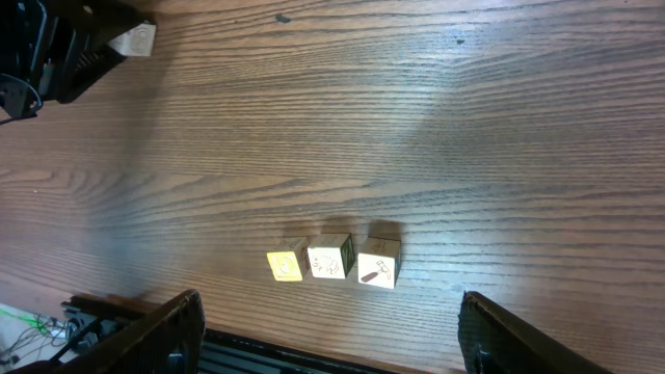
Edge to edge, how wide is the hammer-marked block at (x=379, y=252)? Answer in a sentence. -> It measures about 32 millimetres.
